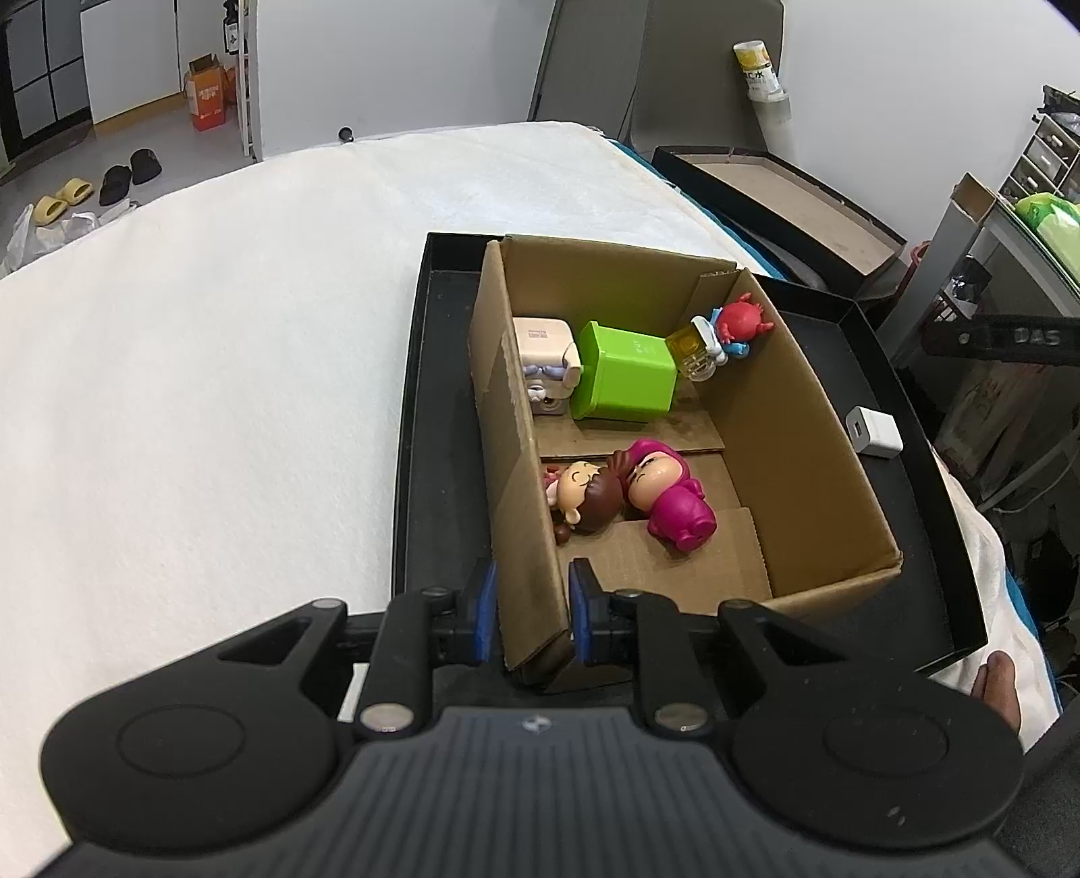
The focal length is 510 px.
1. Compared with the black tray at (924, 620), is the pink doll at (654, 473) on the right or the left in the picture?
left
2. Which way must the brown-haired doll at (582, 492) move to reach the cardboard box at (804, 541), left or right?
right
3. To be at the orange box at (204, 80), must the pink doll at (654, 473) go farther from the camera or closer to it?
farther
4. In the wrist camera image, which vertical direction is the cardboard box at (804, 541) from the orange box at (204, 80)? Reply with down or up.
down
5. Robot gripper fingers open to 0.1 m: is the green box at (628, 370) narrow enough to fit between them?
yes
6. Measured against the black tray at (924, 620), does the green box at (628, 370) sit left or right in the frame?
left
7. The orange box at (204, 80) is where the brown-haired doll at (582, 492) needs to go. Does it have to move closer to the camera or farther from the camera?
farther
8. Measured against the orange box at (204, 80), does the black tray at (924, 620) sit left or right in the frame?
right
